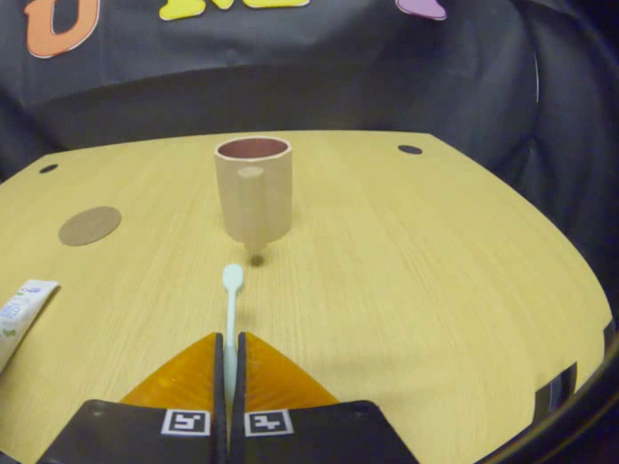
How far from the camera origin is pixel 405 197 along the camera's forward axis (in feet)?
1.276

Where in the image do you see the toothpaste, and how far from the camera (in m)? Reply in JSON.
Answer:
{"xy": [7, 331], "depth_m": 0.109}

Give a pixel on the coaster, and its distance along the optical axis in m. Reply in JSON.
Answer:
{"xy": [89, 226], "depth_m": 0.280}

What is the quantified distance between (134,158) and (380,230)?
0.494 m

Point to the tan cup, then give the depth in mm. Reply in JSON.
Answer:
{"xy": [253, 190], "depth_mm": 215}

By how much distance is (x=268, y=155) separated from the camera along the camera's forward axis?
0.291 metres

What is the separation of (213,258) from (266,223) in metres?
0.068

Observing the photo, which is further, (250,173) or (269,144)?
(269,144)

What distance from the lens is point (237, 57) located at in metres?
0.516

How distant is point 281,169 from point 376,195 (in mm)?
182

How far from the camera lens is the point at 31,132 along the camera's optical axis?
51.0cm

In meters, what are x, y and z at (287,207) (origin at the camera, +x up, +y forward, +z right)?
(0.028, 0.291, -0.022)

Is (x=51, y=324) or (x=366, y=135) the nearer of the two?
(x=51, y=324)

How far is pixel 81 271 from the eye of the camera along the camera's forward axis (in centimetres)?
21.6

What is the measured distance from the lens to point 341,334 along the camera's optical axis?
204mm

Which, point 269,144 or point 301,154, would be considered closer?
point 269,144

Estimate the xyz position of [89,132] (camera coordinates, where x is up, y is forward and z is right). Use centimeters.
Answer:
(31.3, 56.2, -58.8)

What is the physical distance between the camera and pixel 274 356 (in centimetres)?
11.8

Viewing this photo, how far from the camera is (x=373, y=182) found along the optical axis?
423 millimetres

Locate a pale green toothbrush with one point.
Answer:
[232,305]

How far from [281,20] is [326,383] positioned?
0.715 m
